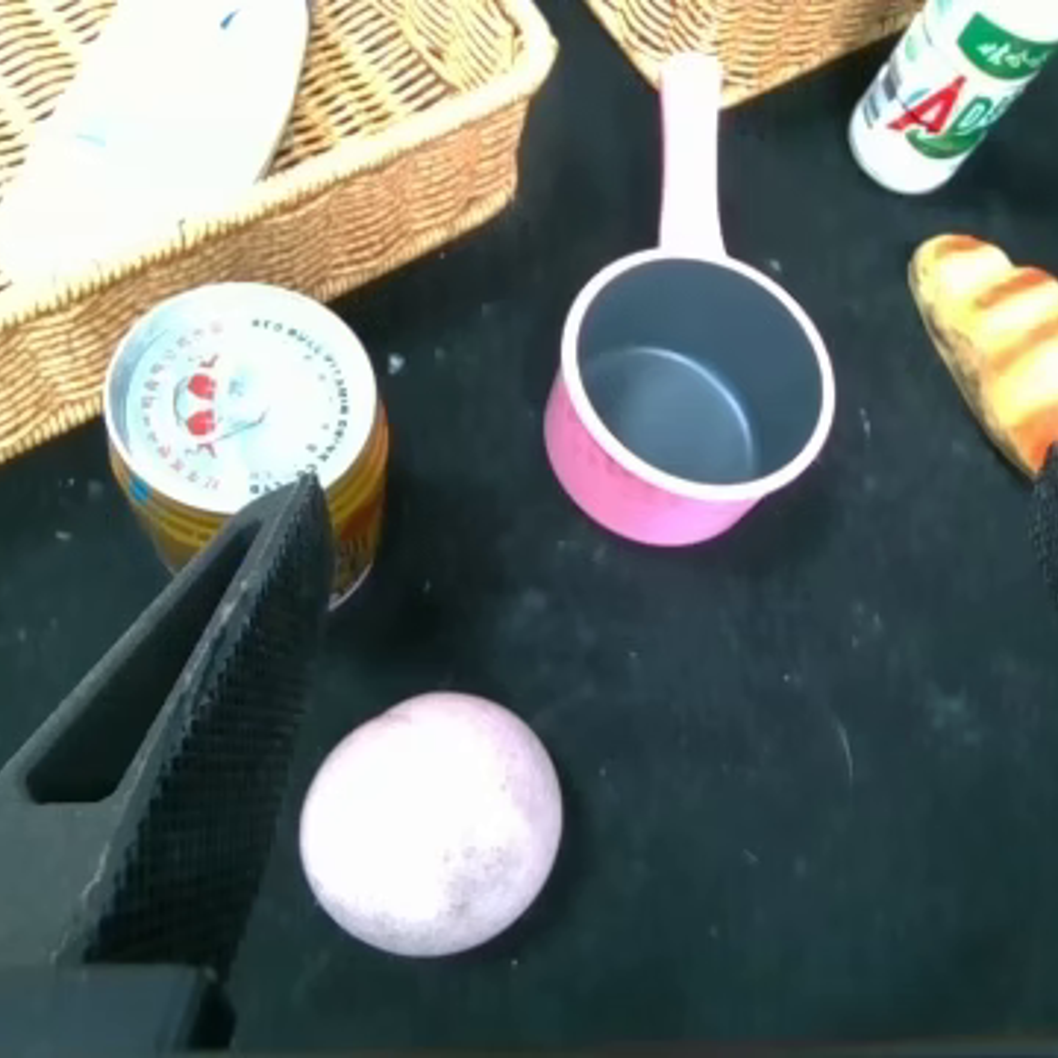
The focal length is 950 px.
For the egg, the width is 66 millimeters.
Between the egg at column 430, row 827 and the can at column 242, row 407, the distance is 111 millimeters.
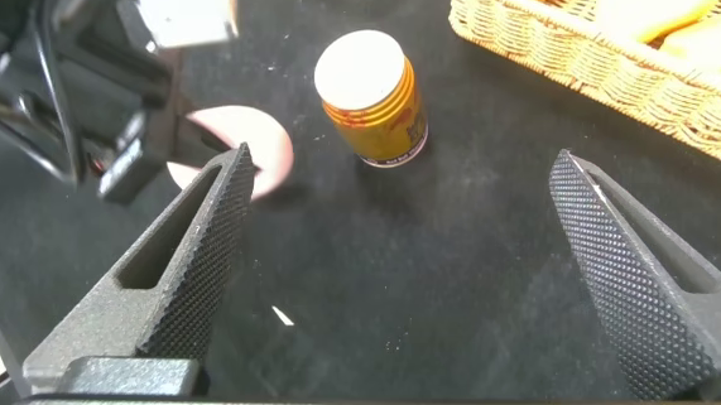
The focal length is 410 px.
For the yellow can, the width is 59 millimeters.
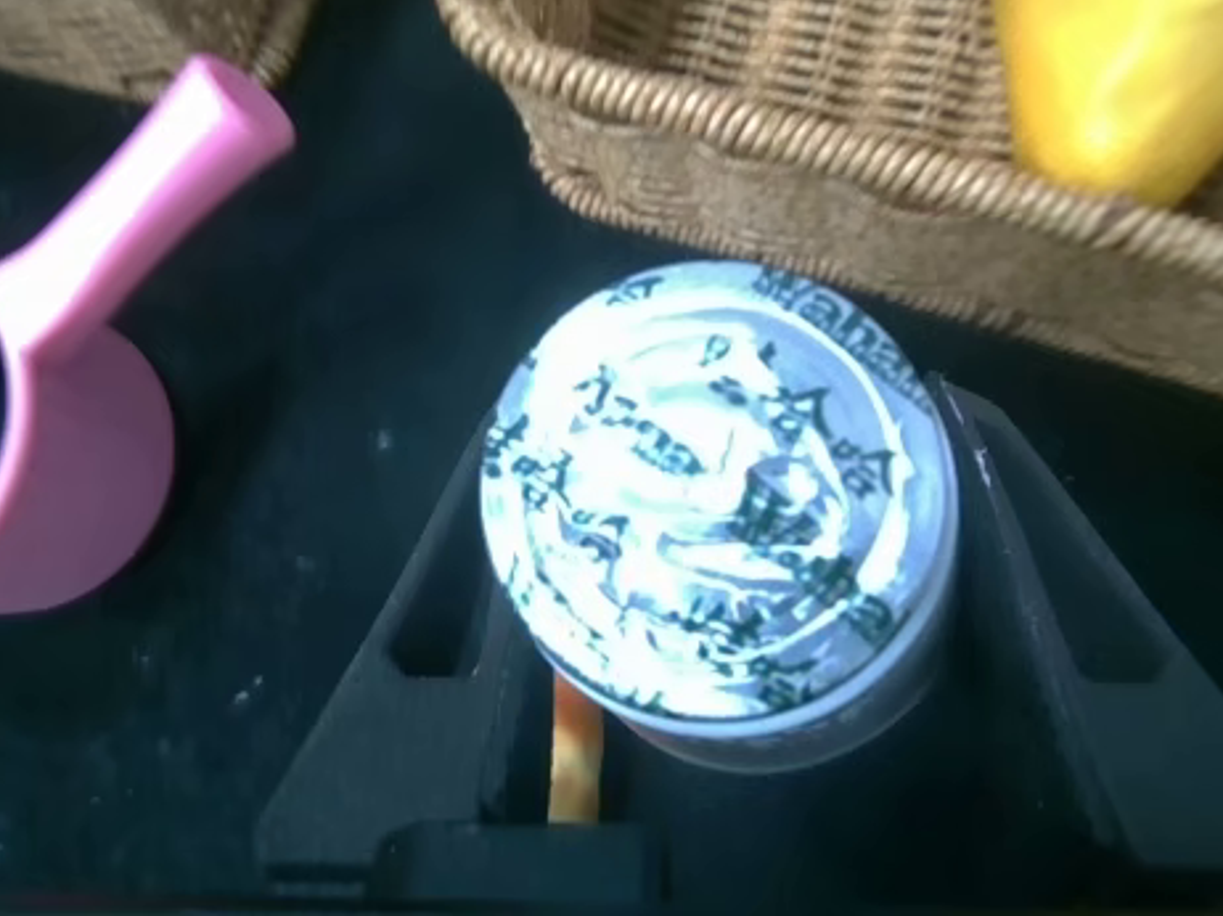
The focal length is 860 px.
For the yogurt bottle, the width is 47 millimeters.
